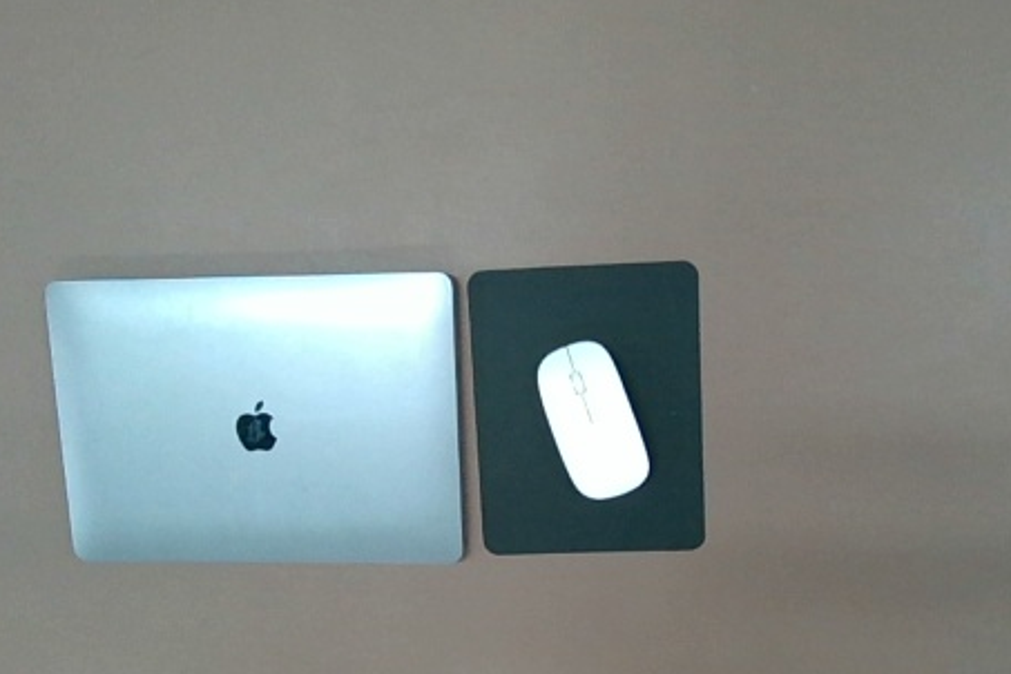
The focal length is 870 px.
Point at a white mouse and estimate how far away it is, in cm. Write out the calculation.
Location: (594, 418)
Edge pixels: (565, 347), (619, 496)
Size in the image = √((619 - 565)² + (496 - 347)²) = 158 px
Actual size ≈ 11.1 cm
Depth = focal length × actual size / size in the image = 870 × 11.1 / 158 = 61.1 cm
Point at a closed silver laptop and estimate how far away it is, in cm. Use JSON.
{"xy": [253, 420], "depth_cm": 63.2}
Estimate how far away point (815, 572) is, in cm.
63.6
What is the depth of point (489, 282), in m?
0.616
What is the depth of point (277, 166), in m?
0.612
